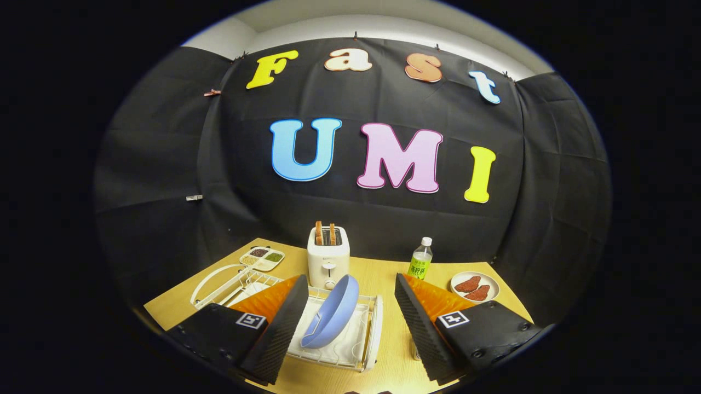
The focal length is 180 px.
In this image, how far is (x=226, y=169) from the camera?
729 millimetres

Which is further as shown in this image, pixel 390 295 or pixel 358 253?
pixel 358 253

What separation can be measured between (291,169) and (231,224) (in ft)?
1.624

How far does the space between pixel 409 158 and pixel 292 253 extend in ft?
2.171

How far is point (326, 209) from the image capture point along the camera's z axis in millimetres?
746

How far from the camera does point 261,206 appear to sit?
0.761 m

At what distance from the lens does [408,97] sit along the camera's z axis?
2.077ft

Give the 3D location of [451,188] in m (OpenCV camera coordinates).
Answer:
(0.426, -0.080, 0.706)

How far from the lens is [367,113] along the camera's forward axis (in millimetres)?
657

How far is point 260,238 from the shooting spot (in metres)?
0.789

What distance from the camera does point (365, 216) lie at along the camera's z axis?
74.4 cm

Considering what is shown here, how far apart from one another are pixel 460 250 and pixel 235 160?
4.025 feet

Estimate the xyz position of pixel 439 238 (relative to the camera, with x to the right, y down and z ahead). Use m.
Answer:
(0.392, 0.183, 0.751)

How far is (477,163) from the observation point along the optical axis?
67.5 cm

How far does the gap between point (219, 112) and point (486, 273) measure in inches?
63.17

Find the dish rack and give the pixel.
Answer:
(368, 350)
